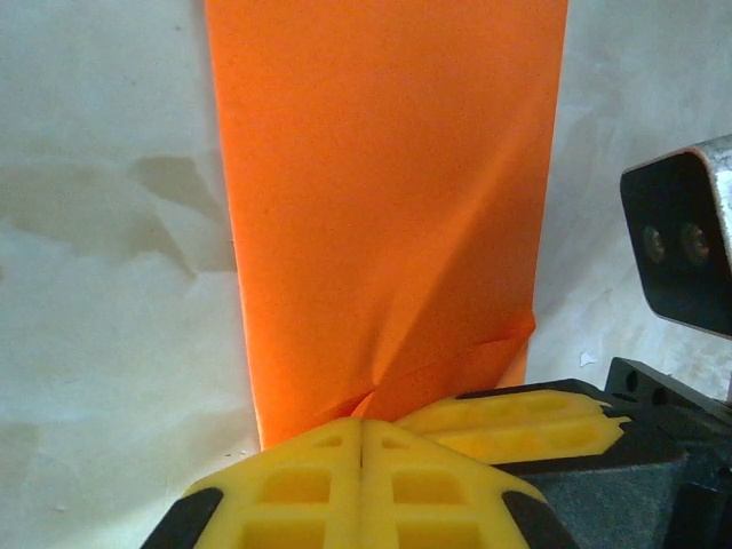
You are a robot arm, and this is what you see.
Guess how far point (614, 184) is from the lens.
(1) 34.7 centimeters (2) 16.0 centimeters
2

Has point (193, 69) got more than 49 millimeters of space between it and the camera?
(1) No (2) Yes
2

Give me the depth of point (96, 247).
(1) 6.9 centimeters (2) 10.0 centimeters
1

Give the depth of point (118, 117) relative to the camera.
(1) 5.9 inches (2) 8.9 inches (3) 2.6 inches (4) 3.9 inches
3

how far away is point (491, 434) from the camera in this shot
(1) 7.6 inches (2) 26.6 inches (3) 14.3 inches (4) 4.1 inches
4

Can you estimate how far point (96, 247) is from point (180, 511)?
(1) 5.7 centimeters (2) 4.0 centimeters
2

